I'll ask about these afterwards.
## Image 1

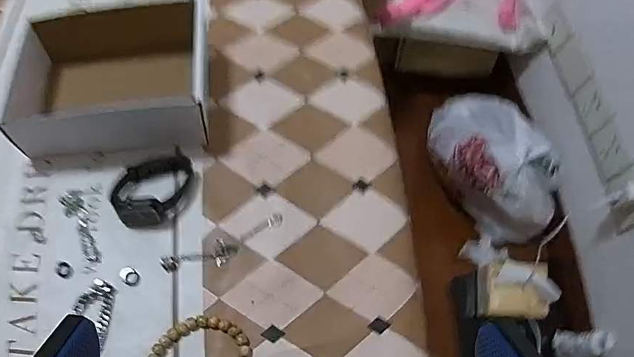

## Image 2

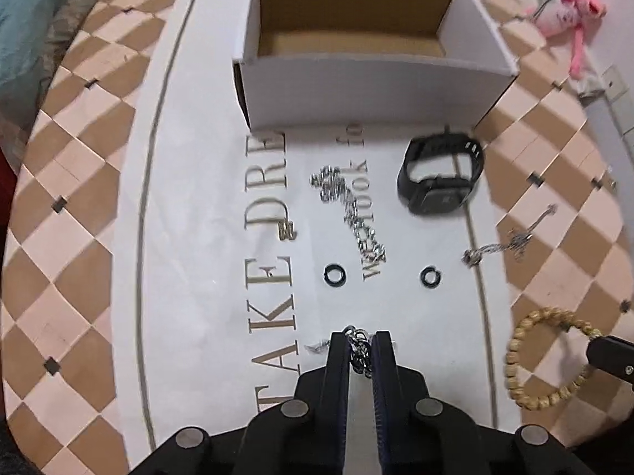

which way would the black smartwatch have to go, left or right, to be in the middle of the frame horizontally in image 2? left
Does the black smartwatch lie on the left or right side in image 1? left
